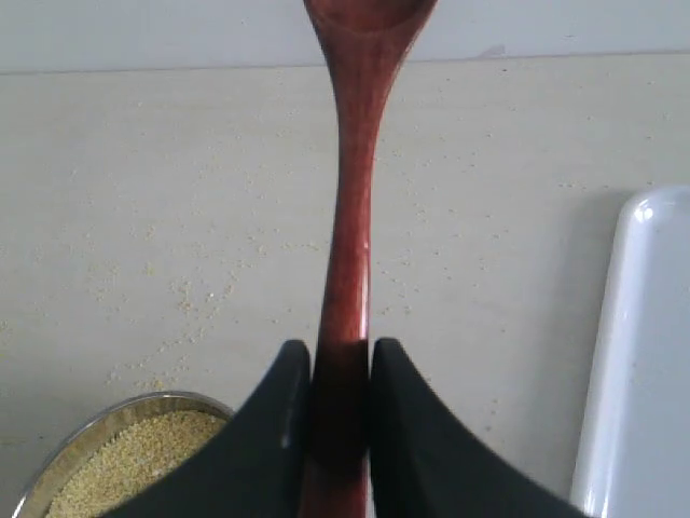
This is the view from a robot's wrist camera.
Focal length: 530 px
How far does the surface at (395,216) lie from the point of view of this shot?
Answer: 0.376m
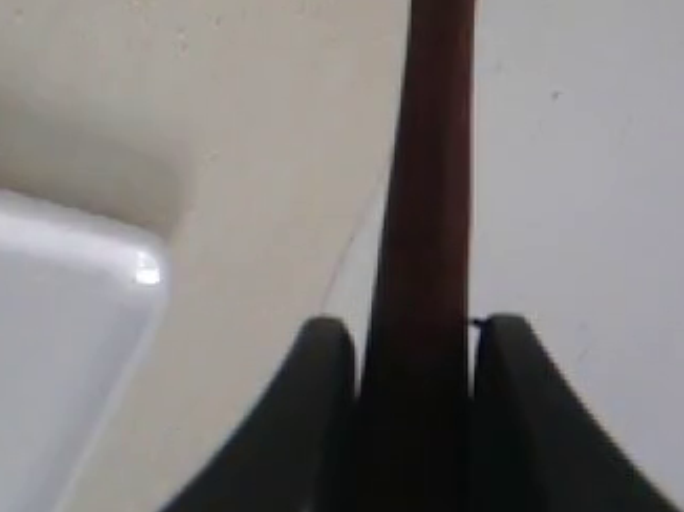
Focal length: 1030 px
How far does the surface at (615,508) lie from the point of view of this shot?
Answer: 0.081m
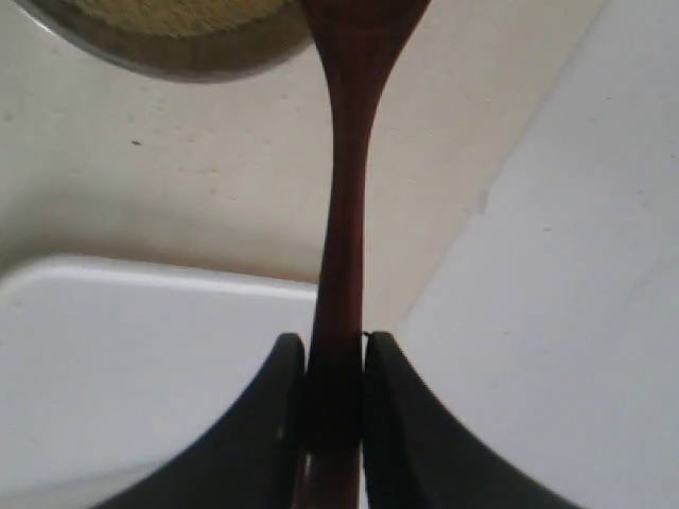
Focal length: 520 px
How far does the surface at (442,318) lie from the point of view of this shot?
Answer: 0.515m
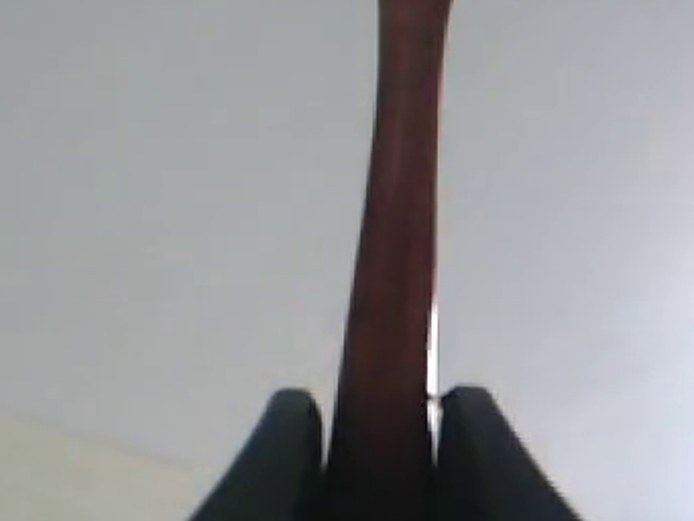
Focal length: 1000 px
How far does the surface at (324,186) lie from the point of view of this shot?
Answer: 0.600m
